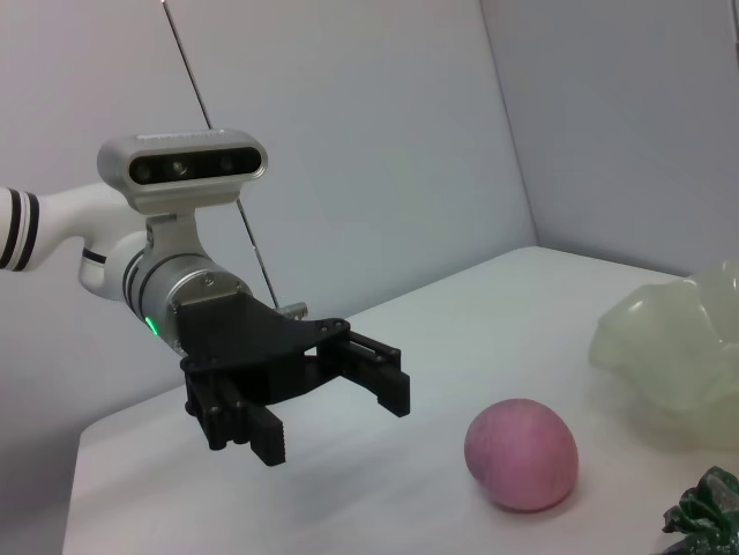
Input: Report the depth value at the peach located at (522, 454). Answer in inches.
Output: Roughly 15.8 inches
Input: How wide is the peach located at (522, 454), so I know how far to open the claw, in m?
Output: Roughly 0.062 metres
